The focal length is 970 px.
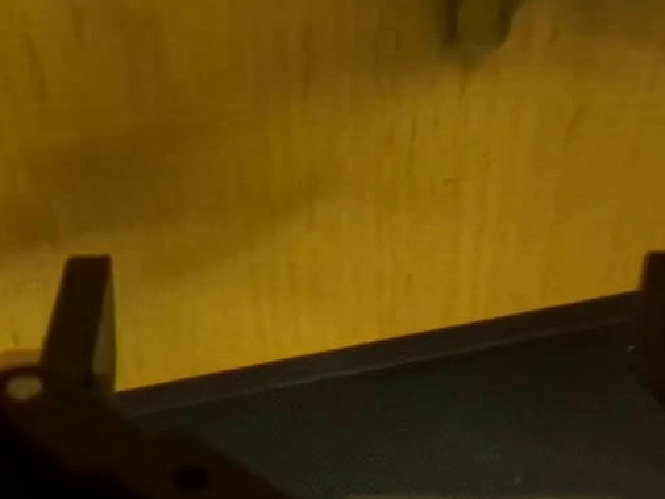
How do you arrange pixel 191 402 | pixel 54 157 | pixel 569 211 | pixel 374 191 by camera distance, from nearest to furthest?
pixel 54 157
pixel 374 191
pixel 569 211
pixel 191 402

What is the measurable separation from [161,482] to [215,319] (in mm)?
247

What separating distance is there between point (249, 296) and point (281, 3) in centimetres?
11.3

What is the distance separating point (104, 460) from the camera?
0.312 feet

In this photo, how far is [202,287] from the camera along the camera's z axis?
1.059ft

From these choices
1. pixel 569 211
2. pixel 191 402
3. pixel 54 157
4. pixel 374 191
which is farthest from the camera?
pixel 191 402

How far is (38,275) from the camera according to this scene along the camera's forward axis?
0.303 m

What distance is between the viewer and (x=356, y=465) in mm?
382

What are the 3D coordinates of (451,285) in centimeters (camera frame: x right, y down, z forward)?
(4.0, 1.2, 34.9)

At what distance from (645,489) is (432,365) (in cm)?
8.6

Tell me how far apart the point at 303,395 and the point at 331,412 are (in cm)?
1.3

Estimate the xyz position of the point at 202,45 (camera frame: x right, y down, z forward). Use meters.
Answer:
(-0.035, -0.055, 0.257)

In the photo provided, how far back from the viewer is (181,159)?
0.283 m

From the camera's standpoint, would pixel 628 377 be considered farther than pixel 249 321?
Yes

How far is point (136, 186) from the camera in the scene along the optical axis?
286 millimetres

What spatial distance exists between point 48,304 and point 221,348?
0.066m

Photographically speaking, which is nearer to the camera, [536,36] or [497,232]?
[536,36]

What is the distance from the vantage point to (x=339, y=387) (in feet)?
1.277

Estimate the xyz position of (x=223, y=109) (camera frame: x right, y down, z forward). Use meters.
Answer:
(-0.031, -0.040, 0.273)

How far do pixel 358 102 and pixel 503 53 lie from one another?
0.043 metres

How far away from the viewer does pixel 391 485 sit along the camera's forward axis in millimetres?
378

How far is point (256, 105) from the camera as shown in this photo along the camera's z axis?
0.275 m
